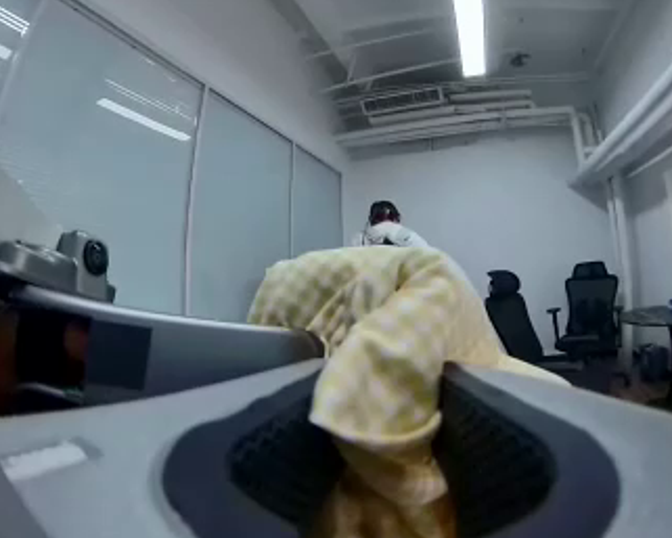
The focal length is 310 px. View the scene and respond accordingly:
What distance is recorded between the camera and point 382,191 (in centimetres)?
411.7

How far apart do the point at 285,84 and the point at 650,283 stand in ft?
14.318

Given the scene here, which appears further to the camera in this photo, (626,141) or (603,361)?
(603,361)

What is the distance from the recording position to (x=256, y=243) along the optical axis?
2.737m

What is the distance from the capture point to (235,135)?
7.970ft

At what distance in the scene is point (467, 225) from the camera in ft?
11.918

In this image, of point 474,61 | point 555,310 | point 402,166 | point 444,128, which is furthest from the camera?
point 402,166

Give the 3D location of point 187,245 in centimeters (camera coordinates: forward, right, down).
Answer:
(208.1, -100.1, -13.0)

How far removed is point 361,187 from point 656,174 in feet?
11.553

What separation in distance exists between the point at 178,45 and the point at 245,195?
49.96 inches

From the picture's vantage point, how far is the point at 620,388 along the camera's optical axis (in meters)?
2.338

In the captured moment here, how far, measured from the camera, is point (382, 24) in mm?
2630

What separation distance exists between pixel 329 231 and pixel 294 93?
5.553ft

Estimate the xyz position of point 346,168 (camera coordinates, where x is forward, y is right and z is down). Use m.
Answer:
(4.285, 0.129, -1.402)

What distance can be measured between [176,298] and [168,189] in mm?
703

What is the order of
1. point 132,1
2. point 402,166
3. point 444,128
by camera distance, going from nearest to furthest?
point 132,1 < point 444,128 < point 402,166

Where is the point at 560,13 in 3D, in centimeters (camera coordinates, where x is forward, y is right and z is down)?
(198.3, 217.5, -245.7)

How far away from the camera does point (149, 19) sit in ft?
5.066

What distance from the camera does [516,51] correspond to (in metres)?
2.462

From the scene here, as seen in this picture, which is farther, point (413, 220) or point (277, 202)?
point (413, 220)

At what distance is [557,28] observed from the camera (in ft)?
7.157

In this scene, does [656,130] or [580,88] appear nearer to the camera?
[656,130]

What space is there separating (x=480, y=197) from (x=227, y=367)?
13.143ft
